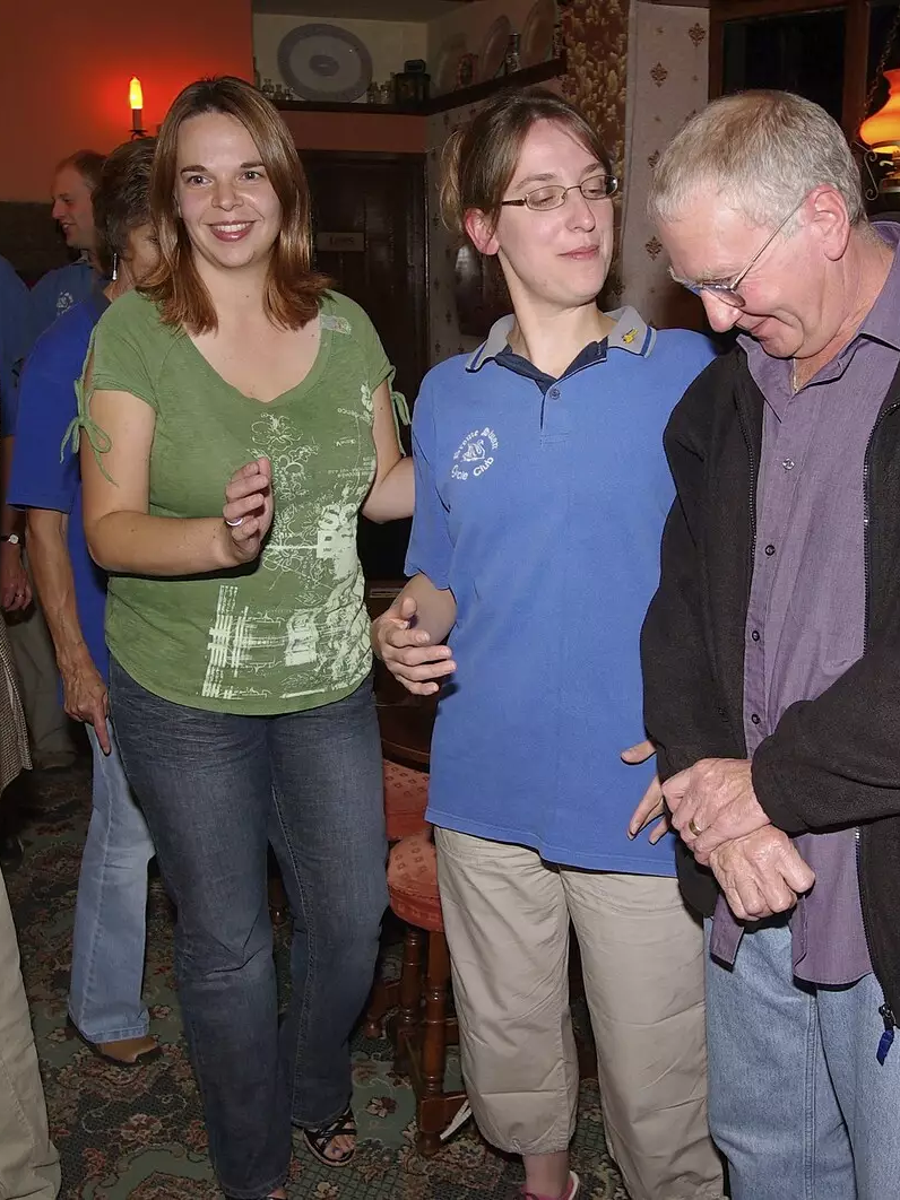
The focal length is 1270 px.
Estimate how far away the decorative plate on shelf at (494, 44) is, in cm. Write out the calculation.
Endpoints: (507, 16), (485, 80)
True size ≈ 37.5 cm
Apparent size = √((507 - 485)² + (80 - 16)²) = 68 px
Distance from the camera = focal length · true size / apparent size = 1270 · 37.5 / 68 = 700.4 cm
